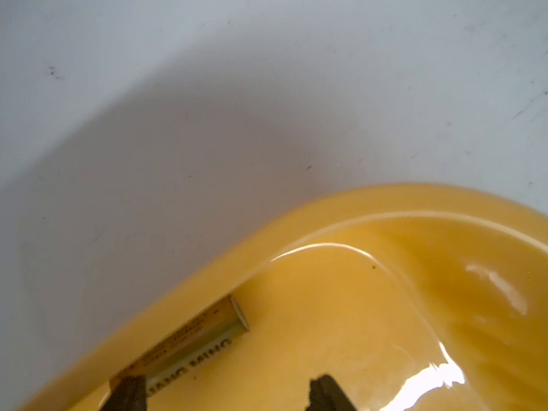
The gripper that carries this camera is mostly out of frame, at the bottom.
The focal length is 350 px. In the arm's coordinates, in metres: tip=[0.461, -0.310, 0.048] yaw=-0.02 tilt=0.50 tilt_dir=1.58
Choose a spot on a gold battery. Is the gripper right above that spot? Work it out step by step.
Gold battery: at (207, 335)
Where the gripper would land: (231, 346)
Gap right in the picture ≈ -0.007 m
Gap up in the picture ≈ 0.008 m
Picture right, in the arm's axes = (cos(yaw), sin(yaw)) = (cos(-0.02), sin(-0.02)) = (1.000, -0.020)
Picture up, in the arm's axes = (-sin(yaw), cos(yaw)) = (0.020, 1.000)
Move = gap right × picture right + gap up × picture up = -0.007 × (1.000, -0.020) + 0.008 × (0.020, 1.000) = (-0.007, 0.008) m
Goal = tip + move = (0.461, -0.310) + (-0.007, 0.008) = (0.454, -0.302) m
Distance to move = √((-0.007)² + 0.008²) = 0.011 m
Lined up (within 0.02 m)? 0.011 < 0.02, so yes
